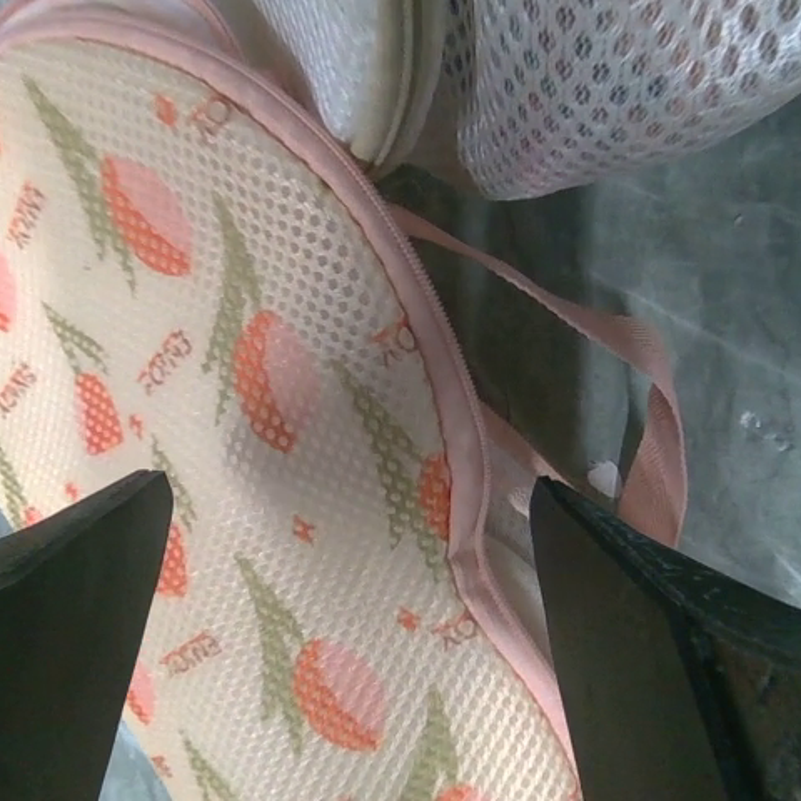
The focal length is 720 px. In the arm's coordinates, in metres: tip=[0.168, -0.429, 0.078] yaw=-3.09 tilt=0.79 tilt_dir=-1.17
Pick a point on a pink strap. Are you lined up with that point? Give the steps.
Pink strap: at (653, 496)
Where the gripper would land, going straight down: (354, 485)
Error right in the image ≈ 0.061 m
Error up in the image ≈ -0.013 m
Image right, in the arm's axes = (cos(yaw), sin(yaw)) = (cos(-3.09), sin(-3.09)) = (-0.999, -0.052)
Image up, in the arm's axes = (-sin(yaw), cos(yaw)) = (0.052, -0.999)
Move = error right × image right + error up × image up = 0.061 × (-0.999, -0.052) + (-0.013) × (0.052, -0.999) = (-0.062, 0.010) m
Target = tip + move = (0.168, -0.429) + (-0.062, 0.010) = (0.106, -0.419) m
Length of the move = √((-0.062)² + 0.010²) = 0.063 m
Lined up (within 0.02 m)? 0.063 ≥ 0.02, so no
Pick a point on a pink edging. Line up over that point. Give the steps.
Pink edging: at (466, 533)
Where the gripper would land, going straight down: (354, 485)
Error right in the image ≈ 0.024 m
Error up in the image ≈ -0.009 m
Image right, in the arm's axes = (cos(yaw), sin(yaw)) = (cos(-3.09), sin(-3.09)) = (-0.999, -0.052)
Image up, in the arm's axes = (-sin(yaw), cos(yaw)) = (0.052, -0.999)
Move = error right × image right + error up × image up = 0.024 × (-0.999, -0.052) + (-0.009) × (0.052, -0.999) = (-0.024, 0.008) m
Target = tip + move = (0.168, -0.429) + (-0.024, 0.008) = (0.144, -0.421) m
Length of the move = √((-0.024)² + 0.008²) = 0.025 m
Already lined up (within 0.02 m)? 0.025 ≥ 0.02, so no
